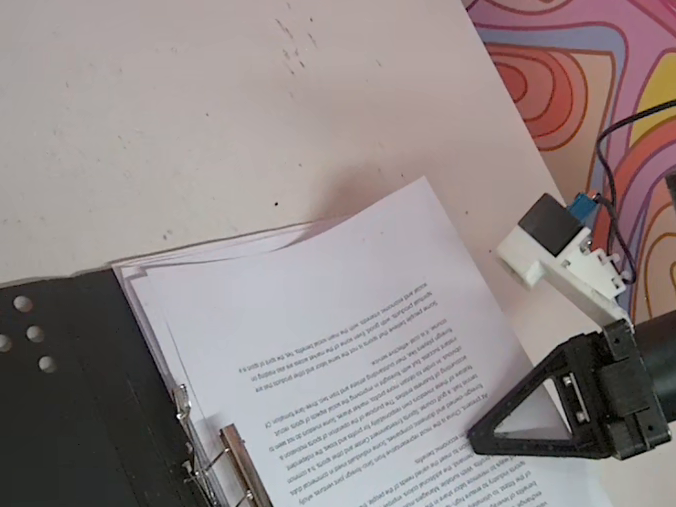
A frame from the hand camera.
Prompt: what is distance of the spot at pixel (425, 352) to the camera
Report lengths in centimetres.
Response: 48.7 cm

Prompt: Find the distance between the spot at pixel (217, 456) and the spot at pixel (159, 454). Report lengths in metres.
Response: 0.031 m

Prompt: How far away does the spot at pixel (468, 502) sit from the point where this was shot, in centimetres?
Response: 44.3 cm

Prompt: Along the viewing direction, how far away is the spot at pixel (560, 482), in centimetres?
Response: 50.9 cm

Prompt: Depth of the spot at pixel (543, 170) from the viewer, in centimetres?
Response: 73.3 cm

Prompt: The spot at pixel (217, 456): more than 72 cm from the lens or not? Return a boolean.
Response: false

